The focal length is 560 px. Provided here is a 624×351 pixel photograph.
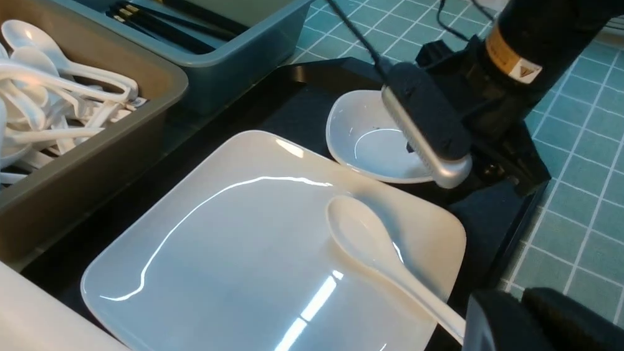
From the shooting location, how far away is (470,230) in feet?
1.60

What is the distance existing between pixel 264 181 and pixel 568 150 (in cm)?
31.2

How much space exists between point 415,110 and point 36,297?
0.812ft

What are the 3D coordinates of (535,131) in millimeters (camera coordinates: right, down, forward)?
(233, -46, 599)

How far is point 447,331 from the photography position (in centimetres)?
40.9

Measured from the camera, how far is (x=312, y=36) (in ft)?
2.34

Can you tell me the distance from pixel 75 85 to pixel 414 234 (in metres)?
0.32

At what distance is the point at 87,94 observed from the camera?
48.6 centimetres

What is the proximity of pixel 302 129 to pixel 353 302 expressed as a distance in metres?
0.21

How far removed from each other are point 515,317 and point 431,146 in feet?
0.89

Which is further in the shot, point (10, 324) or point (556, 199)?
point (556, 199)

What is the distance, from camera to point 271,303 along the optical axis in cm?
41.7

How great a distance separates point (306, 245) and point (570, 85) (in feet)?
1.30

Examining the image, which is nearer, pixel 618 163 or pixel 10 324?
pixel 10 324

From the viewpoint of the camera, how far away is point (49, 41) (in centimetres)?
54.3

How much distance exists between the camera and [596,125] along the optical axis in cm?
61.0

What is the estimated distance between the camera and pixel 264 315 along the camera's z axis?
40.9cm

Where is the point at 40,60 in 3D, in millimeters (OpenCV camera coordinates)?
(-246, -104, 510)

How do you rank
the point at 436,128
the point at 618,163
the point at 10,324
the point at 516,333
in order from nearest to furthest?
the point at 516,333
the point at 10,324
the point at 436,128
the point at 618,163

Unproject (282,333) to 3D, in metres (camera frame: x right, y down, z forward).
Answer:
(-0.021, 0.113, 0.400)

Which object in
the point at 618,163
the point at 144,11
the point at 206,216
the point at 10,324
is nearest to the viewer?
the point at 10,324

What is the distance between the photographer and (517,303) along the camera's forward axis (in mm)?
107

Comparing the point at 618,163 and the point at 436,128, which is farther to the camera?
the point at 618,163
